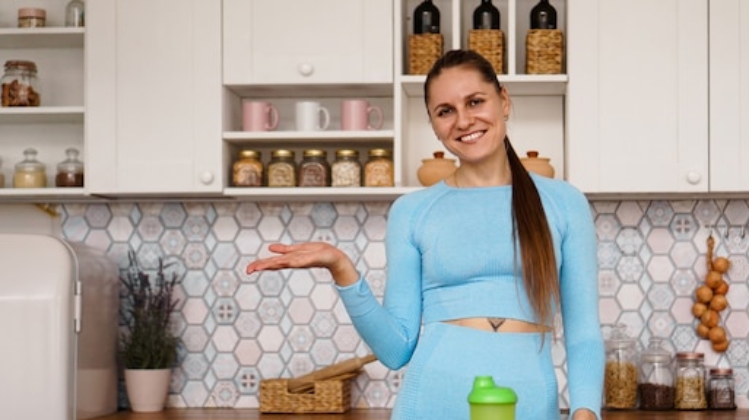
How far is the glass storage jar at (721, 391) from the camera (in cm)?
377.8
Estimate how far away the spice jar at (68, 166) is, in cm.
376.2
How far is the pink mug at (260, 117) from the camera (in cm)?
369.5
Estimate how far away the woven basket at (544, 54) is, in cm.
365.4
